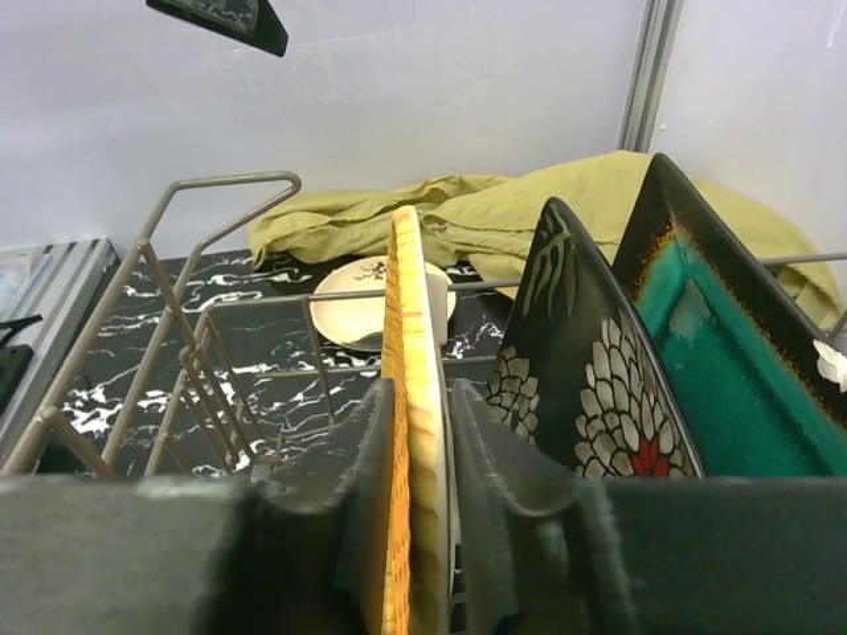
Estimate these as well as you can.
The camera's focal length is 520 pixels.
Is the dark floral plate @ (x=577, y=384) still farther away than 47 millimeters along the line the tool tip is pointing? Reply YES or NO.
YES.

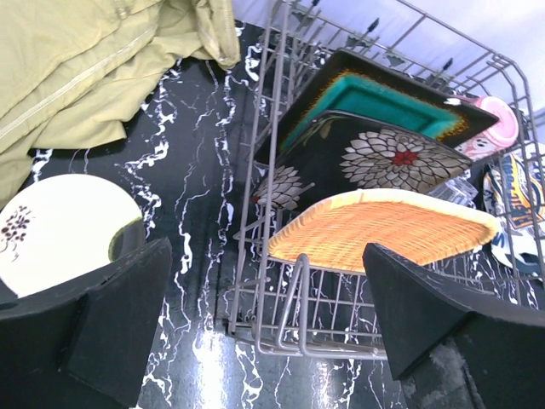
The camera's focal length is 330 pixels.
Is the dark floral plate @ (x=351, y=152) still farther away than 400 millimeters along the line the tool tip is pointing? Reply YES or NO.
NO.

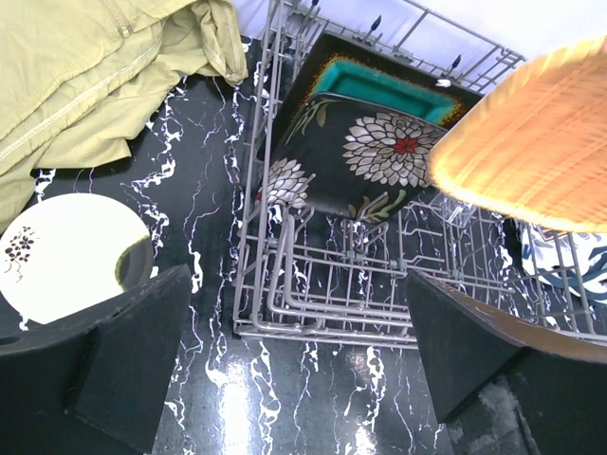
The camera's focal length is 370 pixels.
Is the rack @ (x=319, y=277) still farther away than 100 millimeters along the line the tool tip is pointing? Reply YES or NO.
YES.

